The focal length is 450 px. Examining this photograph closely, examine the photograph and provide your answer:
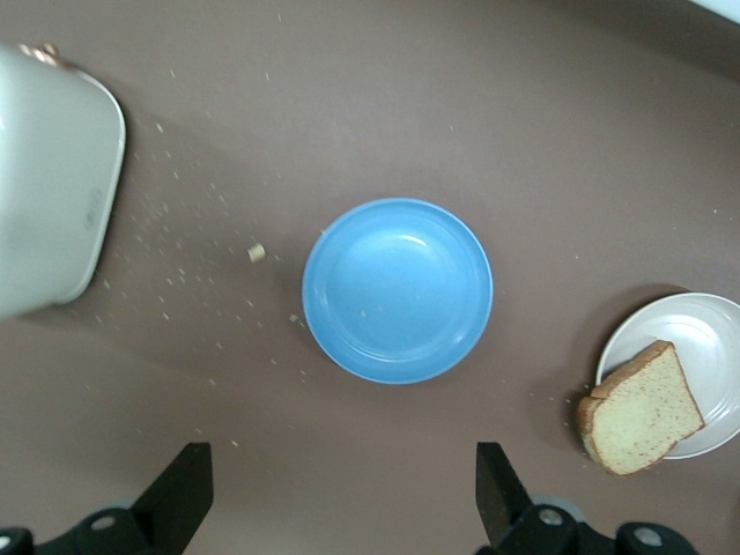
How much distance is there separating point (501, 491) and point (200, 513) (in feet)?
0.31

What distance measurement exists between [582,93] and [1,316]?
57.3 centimetres

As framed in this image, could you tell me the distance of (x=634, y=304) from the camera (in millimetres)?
502

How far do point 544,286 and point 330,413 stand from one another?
0.922 feet

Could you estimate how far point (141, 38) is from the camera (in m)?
0.43

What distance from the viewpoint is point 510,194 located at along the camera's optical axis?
47.4 centimetres

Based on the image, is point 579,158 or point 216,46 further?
point 579,158

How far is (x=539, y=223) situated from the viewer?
1.579 ft

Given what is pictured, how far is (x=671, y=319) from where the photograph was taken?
0.49 meters

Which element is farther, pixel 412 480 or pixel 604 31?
pixel 412 480

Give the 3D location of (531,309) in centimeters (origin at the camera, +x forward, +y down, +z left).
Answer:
(49.9, 3.0, -17.6)

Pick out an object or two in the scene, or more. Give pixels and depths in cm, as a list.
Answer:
- blue plate (398, 289): 48.3 cm
- slice (643, 412): 48.1 cm

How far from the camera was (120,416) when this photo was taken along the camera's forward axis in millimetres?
509

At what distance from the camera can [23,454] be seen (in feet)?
1.69

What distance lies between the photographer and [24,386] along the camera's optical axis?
1.634 ft

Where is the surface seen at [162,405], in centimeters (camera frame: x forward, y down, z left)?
(50.8, 14.0, 24.1)

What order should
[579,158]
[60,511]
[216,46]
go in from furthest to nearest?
[60,511], [579,158], [216,46]

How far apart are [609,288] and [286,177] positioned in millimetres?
374
